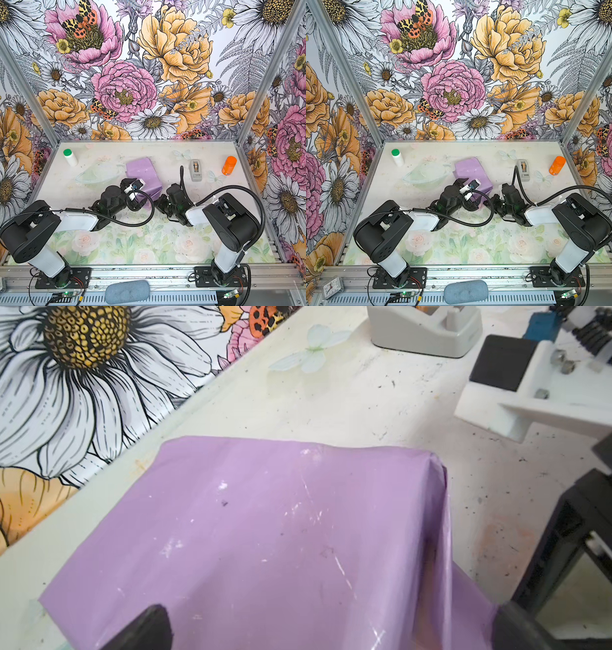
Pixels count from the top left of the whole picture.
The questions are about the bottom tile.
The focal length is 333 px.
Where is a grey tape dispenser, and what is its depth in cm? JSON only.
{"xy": [425, 321], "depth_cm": 34.1}
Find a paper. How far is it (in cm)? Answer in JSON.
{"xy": [281, 560], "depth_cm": 15.7}
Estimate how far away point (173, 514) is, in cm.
20.4
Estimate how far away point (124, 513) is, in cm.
22.1
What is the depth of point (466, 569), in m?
0.20
